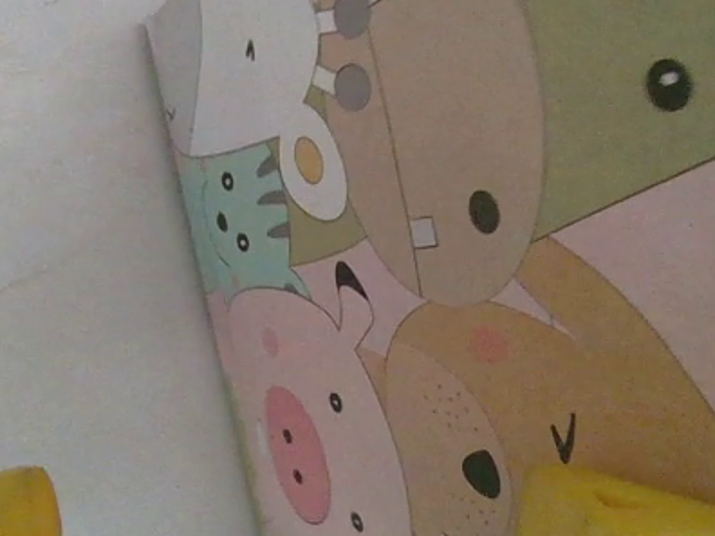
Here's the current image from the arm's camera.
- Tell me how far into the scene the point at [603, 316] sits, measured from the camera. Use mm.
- It's roughly 88 millimetres from the lens.
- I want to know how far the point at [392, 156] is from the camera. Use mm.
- 107 millimetres.
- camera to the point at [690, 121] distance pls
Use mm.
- Roughly 75 millimetres from the viewpoint.
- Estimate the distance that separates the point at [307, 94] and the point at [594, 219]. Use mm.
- Roughly 54 millimetres in a straight line.
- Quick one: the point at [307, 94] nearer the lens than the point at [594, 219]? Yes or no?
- no
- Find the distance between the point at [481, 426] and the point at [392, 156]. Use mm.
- Estimated: 42 millimetres.
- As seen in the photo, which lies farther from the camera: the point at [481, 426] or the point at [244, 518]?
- The point at [244, 518] is the farther one.
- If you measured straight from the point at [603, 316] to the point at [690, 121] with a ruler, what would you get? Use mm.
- They're about 25 millimetres apart.
